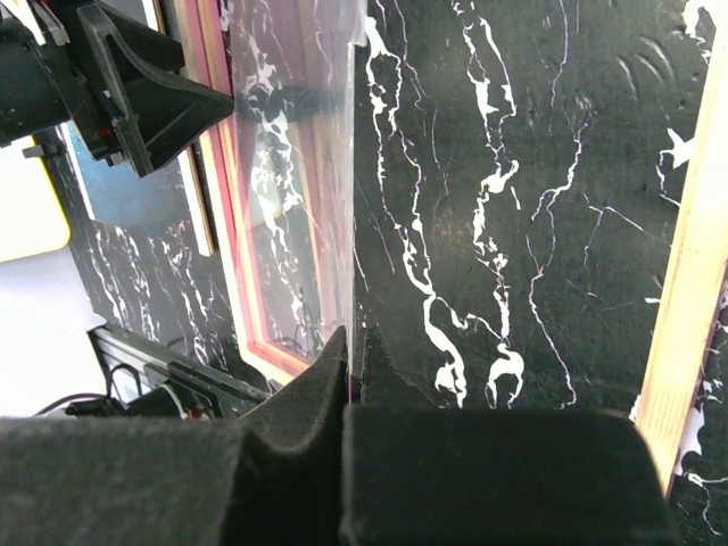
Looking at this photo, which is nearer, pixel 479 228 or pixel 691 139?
pixel 691 139

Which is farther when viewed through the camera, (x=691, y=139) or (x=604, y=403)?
(x=604, y=403)

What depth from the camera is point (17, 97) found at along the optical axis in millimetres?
264

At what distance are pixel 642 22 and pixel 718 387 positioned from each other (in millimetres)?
146

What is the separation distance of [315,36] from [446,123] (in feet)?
0.327

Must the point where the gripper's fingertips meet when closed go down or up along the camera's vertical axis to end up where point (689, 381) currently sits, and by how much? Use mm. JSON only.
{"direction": "down", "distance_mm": 26}

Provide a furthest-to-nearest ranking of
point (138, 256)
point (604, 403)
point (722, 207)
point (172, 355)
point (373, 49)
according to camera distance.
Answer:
point (172, 355) > point (138, 256) > point (373, 49) > point (604, 403) > point (722, 207)

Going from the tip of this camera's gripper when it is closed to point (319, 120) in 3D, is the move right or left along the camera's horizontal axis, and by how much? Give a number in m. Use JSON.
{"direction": "left", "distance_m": 0.025}

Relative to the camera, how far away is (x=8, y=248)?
26.73 inches

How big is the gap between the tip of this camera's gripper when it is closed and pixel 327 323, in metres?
0.219

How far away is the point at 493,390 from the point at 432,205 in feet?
0.365

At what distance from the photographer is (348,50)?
0.886 feet

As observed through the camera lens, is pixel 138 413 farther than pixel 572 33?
Yes

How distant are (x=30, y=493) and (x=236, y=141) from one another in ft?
1.187

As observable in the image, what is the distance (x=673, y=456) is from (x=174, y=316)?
1.695ft

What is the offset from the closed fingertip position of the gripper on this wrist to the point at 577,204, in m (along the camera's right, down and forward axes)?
(0.095, -0.049, 0.062)

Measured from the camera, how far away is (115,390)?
86.6 cm

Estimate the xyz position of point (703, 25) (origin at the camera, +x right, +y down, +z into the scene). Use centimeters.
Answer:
(11.4, -8.3, 16.1)

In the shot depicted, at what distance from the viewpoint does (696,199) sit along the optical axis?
0.582ft

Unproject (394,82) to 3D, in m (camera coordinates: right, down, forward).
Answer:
(0.016, -0.099, 0.256)

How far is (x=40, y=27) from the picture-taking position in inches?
9.59

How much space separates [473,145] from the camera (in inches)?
9.31

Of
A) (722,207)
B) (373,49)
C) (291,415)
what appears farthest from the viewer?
(373,49)

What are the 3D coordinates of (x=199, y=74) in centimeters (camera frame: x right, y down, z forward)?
(-11.6, -14.0, 35.3)

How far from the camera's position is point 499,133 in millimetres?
225

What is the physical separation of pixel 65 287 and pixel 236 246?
1.898ft

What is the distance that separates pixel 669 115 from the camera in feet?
0.578
